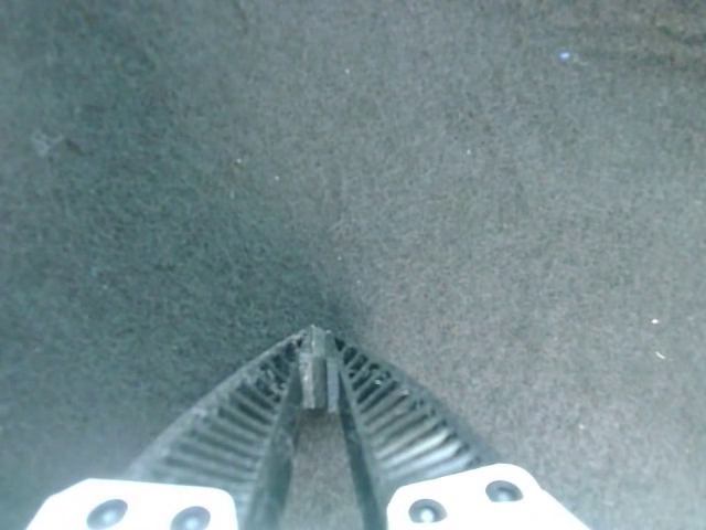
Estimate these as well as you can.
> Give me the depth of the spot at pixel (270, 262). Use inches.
5.6 inches
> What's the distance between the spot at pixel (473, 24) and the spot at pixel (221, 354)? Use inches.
4.7 inches
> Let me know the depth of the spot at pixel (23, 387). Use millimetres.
138 millimetres
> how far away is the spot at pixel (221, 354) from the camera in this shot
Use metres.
0.142 metres
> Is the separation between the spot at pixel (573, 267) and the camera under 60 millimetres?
no
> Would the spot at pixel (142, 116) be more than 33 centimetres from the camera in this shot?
no
